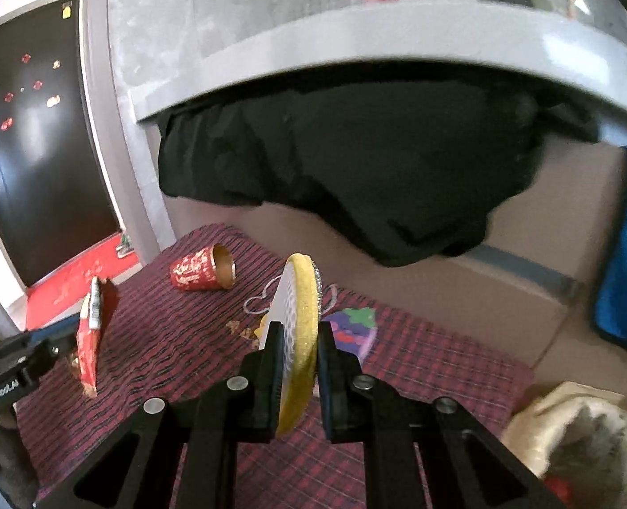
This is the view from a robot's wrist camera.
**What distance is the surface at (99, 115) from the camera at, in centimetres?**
Approximately 54.1 cm

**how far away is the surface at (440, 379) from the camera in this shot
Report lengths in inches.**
Approximately 9.3 in

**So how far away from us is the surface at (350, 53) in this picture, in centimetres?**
Approximately 18.8 cm

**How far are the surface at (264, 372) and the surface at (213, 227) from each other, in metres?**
Approximately 0.455 m

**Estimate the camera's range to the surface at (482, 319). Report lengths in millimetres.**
Approximately 249 mm

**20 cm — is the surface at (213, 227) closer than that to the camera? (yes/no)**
No

